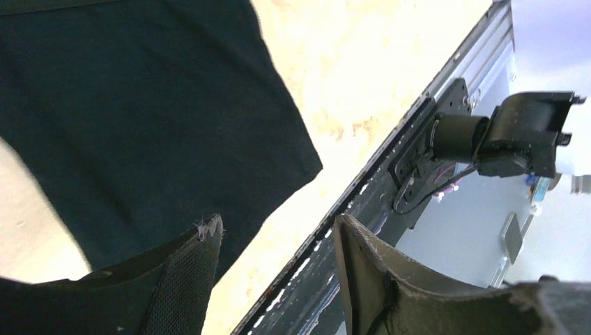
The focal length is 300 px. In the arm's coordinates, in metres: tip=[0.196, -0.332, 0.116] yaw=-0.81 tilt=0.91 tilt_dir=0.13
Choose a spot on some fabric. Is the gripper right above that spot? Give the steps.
Fabric: at (152, 128)
Where the gripper would land: (206, 186)
Offset right in the picture ≈ -0.036 m
Offset up in the picture ≈ 0.044 m
Picture right, in the arm's axes = (cos(yaw), sin(yaw)) = (cos(-0.81), sin(-0.81)) = (0.689, -0.724)
Picture up, in the arm's axes = (-sin(yaw), cos(yaw)) = (0.724, 0.689)
Move = offset right × picture right + offset up × picture up = -0.036 × (0.689, -0.724) + 0.044 × (0.724, 0.689) = (0.007, 0.056) m
Goal = tip + move = (0.196, -0.332) + (0.007, 0.056) = (0.203, -0.276) m
Length of the move = √(0.007² + 0.056²) = 0.056 m
Lined up (within 0.02 m)? 0.056 ≥ 0.02, so no
